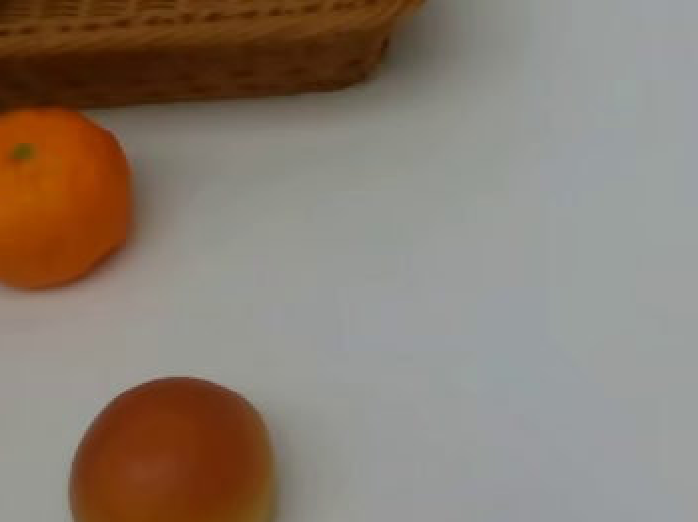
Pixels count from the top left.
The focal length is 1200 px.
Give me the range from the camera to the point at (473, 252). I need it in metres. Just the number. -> 0.458
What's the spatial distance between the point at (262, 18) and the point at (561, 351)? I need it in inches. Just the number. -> 6.7
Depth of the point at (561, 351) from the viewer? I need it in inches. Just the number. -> 16.8
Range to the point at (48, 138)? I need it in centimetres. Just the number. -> 45.1
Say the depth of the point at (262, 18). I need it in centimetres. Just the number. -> 46.0
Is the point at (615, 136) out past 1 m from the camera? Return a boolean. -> false
